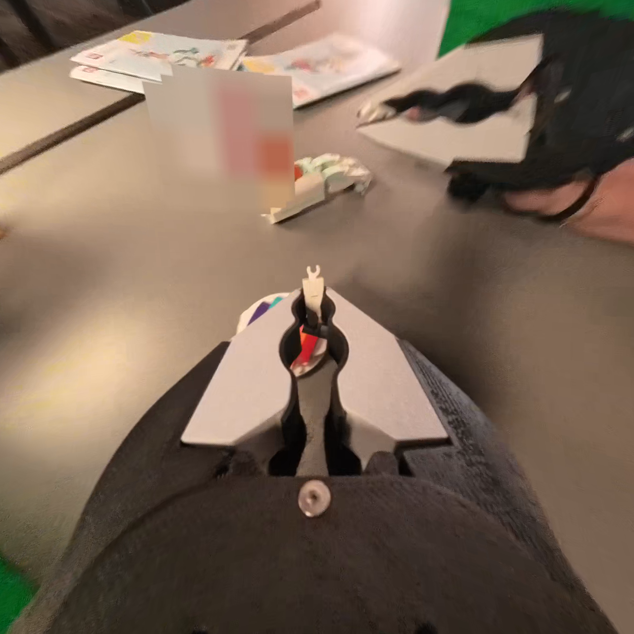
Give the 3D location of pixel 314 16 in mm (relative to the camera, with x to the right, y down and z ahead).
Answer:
(-4, -475, 420)

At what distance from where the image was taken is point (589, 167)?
161 mm

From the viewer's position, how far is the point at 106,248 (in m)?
0.22

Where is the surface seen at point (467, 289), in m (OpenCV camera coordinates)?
(0.119, -0.021, 0.210)

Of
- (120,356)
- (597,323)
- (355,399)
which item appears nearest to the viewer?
(355,399)

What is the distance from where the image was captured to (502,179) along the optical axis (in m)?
0.17

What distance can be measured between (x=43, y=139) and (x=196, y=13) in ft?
1.10

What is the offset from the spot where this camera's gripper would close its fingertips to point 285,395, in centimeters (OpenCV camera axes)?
(-0.9, 3.7, -7.7)

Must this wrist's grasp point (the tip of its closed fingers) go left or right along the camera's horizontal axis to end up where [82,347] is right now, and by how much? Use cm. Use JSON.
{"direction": "left", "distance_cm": 15.9}

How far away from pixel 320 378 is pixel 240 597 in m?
0.14

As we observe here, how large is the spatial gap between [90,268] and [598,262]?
1.361ft

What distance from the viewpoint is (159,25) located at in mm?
393

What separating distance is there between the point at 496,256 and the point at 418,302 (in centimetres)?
8.7

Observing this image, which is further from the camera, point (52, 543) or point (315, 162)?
point (315, 162)

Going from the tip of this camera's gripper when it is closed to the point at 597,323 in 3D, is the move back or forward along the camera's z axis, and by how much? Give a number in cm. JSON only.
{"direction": "forward", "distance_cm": 4.8}

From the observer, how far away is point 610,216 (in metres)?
0.21

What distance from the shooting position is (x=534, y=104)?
0.533ft

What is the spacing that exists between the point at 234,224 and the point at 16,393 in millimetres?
185

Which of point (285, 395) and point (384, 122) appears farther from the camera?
point (384, 122)

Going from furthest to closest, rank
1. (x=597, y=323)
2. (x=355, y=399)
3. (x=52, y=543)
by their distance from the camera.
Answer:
(x=597, y=323)
(x=52, y=543)
(x=355, y=399)

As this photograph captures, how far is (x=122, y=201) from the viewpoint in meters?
0.24

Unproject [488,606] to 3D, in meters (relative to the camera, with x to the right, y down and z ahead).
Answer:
(0.025, 0.042, 0.039)

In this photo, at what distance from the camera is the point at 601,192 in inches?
7.90

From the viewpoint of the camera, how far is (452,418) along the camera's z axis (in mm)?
69

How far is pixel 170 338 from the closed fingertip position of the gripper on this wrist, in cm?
11.1

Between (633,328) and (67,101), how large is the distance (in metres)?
0.59

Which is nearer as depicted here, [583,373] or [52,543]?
[52,543]
